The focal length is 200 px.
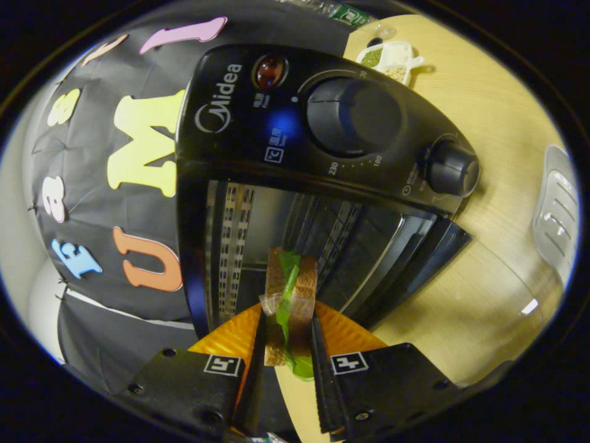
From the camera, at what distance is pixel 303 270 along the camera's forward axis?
0.13m

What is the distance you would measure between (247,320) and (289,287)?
0.04m

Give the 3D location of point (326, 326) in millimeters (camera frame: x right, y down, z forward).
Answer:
(20, 70, 100)

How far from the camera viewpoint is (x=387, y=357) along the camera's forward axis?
0.06 metres

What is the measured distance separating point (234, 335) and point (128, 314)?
1.13 meters

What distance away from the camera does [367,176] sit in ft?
0.27

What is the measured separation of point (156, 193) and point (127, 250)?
0.978 ft

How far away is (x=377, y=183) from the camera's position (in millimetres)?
84

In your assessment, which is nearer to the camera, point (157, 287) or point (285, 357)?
point (285, 357)

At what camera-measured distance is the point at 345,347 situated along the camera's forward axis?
0.08 metres

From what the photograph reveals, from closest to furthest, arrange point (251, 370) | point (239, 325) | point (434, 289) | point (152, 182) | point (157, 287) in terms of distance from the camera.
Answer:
point (251, 370) → point (239, 325) → point (434, 289) → point (152, 182) → point (157, 287)

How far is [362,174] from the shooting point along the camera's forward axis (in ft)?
0.26

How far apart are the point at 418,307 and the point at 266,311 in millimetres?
164

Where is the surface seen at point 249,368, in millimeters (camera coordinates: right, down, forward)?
(-18, 71, 59)

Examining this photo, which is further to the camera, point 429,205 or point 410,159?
point 429,205

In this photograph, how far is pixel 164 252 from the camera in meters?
0.56

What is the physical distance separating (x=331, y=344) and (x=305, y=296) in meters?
0.04

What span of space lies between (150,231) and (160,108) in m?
0.44

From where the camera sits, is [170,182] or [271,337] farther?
[170,182]

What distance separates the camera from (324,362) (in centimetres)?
6.5

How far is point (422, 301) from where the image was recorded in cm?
15.9

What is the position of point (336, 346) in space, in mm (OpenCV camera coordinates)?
(22, 71, 79)

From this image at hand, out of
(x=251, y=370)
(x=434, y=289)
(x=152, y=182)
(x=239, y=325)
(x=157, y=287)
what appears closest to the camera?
(x=251, y=370)
